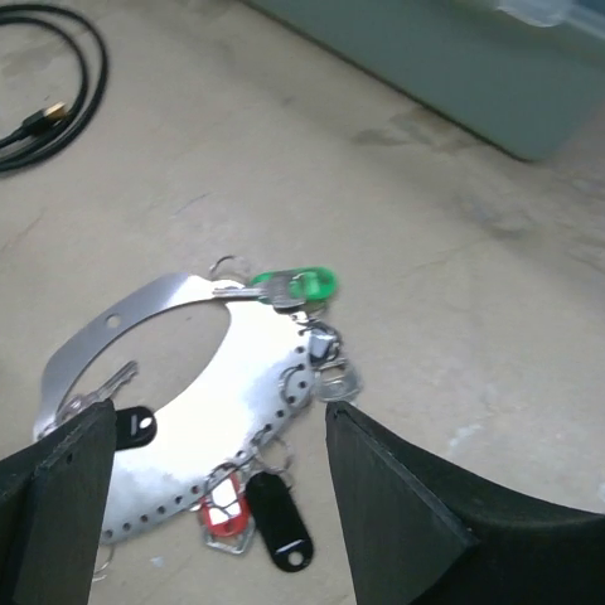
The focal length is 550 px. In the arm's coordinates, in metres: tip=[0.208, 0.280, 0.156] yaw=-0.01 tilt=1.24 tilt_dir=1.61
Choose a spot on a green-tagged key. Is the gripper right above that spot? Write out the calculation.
Green-tagged key: pixel (313, 286)
Going straight down, the gripper lands at: (258, 474)
Error right in the picture ≈ 0.033 m
Error up in the picture ≈ 0.102 m
Picture right, in the arm's axes = (cos(yaw), sin(yaw)) = (cos(-0.01), sin(-0.01)) = (1.000, -0.010)
Picture up, in the arm's axes = (-sin(yaw), cos(yaw)) = (0.010, 1.000)
Move = error right · picture right + error up · picture up = 0.033 · (1.000, -0.010) + 0.102 · (0.010, 1.000) = (0.034, 0.102) m
Goal = tip + move = (0.208, 0.280) + (0.034, 0.102) = (0.242, 0.382) m
Length of the move = √(0.034² + 0.102²) = 0.108 m
Lined up (within 0.02 m)? 0.108 ≥ 0.02, so no
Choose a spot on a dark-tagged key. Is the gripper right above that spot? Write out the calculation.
Dark-tagged key: pixel (279, 523)
Going straight down, the gripper lands at: (258, 474)
Error right in the picture ≈ 0.009 m
Error up in the picture ≈ -0.023 m
Picture right, in the arm's axes = (cos(yaw), sin(yaw)) = (cos(-0.01), sin(-0.01)) = (1.000, -0.010)
Picture up, in the arm's axes = (-sin(yaw), cos(yaw)) = (0.010, 1.000)
Move = error right · picture right + error up · picture up = 0.009 · (1.000, -0.010) + (-0.023) · (0.010, 1.000) = (0.009, -0.023) m
Goal = tip + move = (0.208, 0.280) + (0.009, -0.023) = (0.217, 0.257) m
Length of the move = √(0.009² + (-0.023)²) = 0.025 m
Lined up (within 0.02 m)? 0.025 ≥ 0.02, so no
